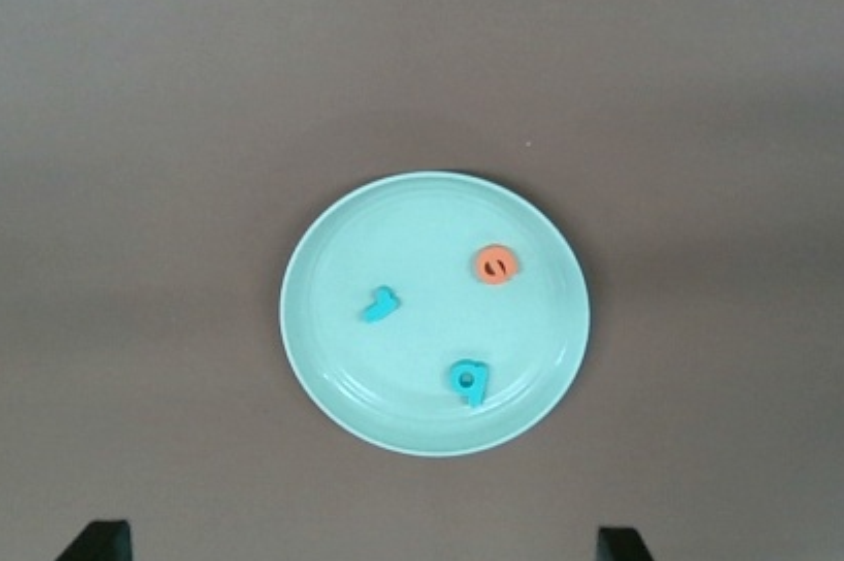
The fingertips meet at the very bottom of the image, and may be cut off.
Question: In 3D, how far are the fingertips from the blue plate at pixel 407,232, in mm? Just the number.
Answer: 361

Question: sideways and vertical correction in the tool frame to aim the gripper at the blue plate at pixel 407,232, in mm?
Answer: right by 4 / up by 33

